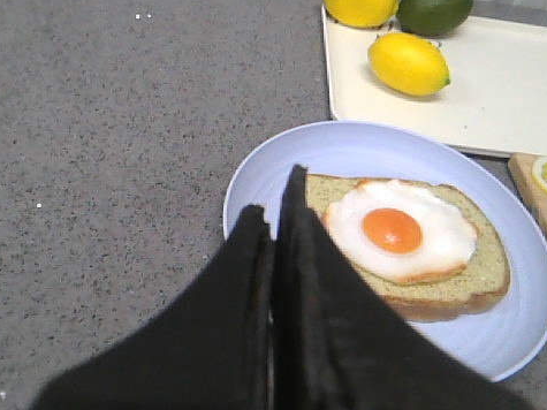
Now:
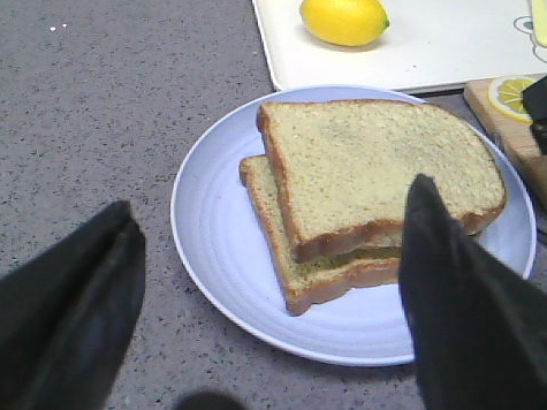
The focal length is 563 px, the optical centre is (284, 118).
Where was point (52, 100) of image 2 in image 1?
[128, 81]
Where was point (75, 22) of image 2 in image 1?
[159, 15]
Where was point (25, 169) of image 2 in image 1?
[95, 137]
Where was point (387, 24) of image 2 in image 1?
[447, 82]
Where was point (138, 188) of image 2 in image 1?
[193, 177]
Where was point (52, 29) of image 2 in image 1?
[137, 17]
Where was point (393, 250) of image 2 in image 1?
hidden
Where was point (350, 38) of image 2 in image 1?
[410, 87]
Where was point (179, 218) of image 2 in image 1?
[229, 213]
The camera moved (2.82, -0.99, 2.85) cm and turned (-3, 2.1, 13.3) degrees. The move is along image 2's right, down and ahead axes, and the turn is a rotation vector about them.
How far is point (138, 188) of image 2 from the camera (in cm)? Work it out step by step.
In image 1: (193, 177)
Lens distortion: small
With the camera's turn undone = (193, 177) rotated by (3, -2.1, -13.3) degrees = (185, 170)
Shift in x = 185 - 138 = 47 px
Pixels from centre = 185 - 284 = -99 px
Depth = (focal length * move right - pixels from centre * move ahead) / shift = (563 * 2.82 - (-99) * 2.85) / 47 = (1587.66 - (-282.15)) / 47 = 1869.81 / 47 = 39.8 cm
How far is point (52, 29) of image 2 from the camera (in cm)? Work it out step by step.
In image 1: (137, 17)
Lens distortion: small
With the camera's turn undone = (137, 17) rotated by (3, -2.1, -13.3) degrees = (90, 25)
Shift in x = 90 - 52 = 38 px
Pixels from centre = 90 - 284 = -194 px
Depth = (focal length * move right - pixels from centre * move ahead) / shift = (563 * 2.82 - (-194) * 2.85) / 38 = (1587.66 - (-552.9)) / 38 = 2140.56 / 38 = 56.3 cm
